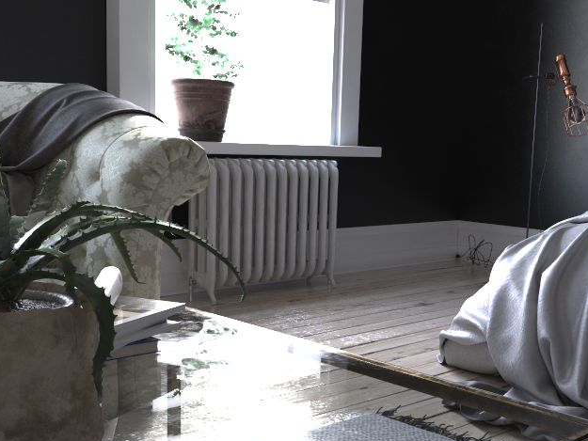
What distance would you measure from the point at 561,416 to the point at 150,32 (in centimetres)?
392

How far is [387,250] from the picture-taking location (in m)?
6.29

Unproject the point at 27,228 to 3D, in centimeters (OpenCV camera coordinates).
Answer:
(-33, 1, 106)

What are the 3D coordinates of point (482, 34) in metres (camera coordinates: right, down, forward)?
(1.50, -1.48, 6.66)

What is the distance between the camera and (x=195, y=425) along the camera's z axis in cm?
112

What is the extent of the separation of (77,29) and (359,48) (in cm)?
199

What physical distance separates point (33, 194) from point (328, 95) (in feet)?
9.01

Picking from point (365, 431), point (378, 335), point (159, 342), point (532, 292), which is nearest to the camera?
point (365, 431)

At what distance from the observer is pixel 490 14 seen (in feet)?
21.6

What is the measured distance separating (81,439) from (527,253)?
2.64 meters

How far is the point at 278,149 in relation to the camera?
5.12 meters

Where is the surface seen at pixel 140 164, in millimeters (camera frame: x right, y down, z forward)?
(-524, -191, 2929)

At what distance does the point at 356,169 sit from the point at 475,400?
4.81m

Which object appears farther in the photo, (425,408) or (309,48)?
(309,48)

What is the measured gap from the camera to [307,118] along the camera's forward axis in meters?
5.96

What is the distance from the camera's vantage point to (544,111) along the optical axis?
6261mm

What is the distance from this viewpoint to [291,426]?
1.13m

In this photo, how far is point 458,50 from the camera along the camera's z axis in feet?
21.9

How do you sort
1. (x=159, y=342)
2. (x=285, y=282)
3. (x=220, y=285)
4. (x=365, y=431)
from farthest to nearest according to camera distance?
(x=285, y=282) → (x=220, y=285) → (x=159, y=342) → (x=365, y=431)

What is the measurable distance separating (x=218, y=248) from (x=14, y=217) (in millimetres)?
3848

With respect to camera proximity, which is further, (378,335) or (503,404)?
(378,335)

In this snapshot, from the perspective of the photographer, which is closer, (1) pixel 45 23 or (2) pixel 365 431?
(2) pixel 365 431

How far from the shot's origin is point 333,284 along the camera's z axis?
5412 mm
